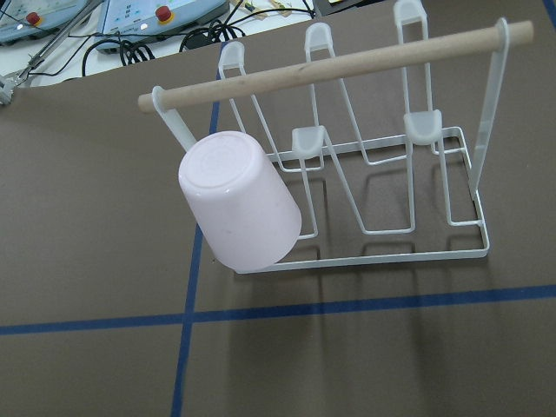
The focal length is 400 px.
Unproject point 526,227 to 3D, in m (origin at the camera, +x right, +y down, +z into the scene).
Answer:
(0.209, 0.017, 0.339)

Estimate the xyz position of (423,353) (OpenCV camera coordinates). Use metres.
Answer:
(0.113, 0.114, 0.314)

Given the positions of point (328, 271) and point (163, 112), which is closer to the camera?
point (163, 112)

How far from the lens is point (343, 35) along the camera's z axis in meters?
0.519

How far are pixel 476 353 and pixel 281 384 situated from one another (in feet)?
0.507

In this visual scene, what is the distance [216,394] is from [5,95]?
23.59 inches

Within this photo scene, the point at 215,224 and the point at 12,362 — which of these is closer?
the point at 215,224

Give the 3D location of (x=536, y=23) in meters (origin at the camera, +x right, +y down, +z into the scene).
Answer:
(0.283, -0.202, 0.440)

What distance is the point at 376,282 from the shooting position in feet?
1.155

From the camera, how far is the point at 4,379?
1.347 ft

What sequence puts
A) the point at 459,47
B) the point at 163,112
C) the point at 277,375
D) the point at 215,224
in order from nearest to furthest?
the point at 459,47 < the point at 215,224 < the point at 163,112 < the point at 277,375

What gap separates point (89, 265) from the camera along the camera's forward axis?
452mm

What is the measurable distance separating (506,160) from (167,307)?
353 mm

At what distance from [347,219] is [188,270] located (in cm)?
16.9

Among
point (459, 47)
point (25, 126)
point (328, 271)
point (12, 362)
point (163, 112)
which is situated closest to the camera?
point (459, 47)

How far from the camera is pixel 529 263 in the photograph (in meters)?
0.325

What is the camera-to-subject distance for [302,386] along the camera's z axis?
1.074 ft

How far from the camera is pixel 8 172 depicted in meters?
0.578

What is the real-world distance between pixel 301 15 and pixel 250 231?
1.930 feet

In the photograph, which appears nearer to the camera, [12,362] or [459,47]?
[459,47]

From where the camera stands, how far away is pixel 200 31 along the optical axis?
70.8cm

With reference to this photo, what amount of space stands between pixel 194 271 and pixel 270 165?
0.187 meters

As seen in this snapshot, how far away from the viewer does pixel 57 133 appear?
59.0cm
